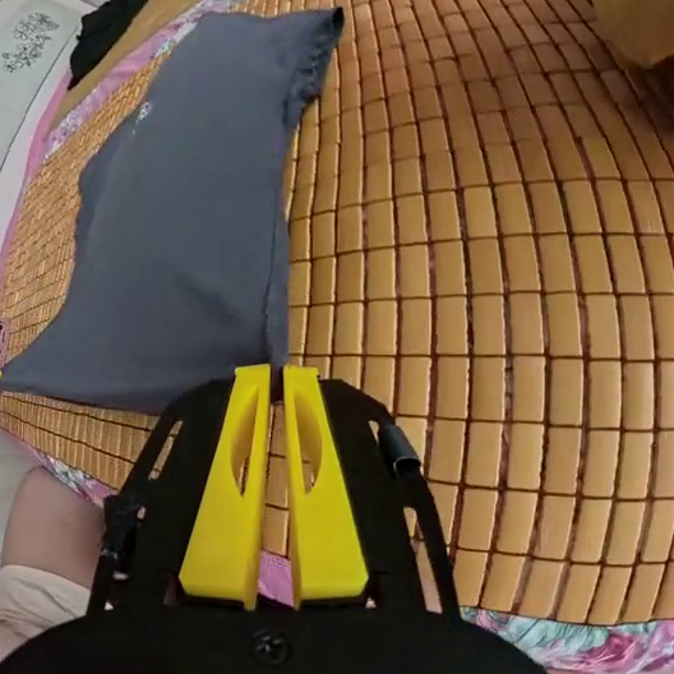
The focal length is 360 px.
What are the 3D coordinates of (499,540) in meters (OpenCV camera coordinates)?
(0.098, 0.112, 0.176)

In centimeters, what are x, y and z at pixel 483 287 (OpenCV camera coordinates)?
(9.1, -3.1, 21.4)

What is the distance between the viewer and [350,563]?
5.9 cm

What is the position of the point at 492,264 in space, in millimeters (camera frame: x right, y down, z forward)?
(98, -45, 214)

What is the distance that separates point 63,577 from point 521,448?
0.538 m

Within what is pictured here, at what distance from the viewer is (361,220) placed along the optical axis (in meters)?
0.260

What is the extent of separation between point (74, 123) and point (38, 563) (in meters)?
1.084

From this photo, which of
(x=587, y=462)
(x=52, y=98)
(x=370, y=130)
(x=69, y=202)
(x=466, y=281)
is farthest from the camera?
(x=52, y=98)

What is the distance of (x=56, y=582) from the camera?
11.56 inches

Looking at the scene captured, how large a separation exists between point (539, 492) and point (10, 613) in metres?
0.555

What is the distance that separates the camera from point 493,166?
226 mm

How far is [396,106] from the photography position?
27.1cm

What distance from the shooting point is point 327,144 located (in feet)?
0.969

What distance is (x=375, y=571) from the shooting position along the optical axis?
0.058m

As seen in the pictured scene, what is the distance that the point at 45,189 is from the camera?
2.283ft

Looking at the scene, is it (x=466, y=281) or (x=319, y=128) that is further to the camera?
(x=319, y=128)

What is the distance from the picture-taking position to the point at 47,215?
0.622m

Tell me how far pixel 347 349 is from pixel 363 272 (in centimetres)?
5.5

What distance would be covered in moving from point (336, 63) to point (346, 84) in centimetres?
4.4

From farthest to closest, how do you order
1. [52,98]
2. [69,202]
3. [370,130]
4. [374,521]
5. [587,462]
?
[52,98], [69,202], [370,130], [587,462], [374,521]

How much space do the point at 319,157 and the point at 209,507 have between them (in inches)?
11.81

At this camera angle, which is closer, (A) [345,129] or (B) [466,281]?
(B) [466,281]

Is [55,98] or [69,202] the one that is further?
[55,98]
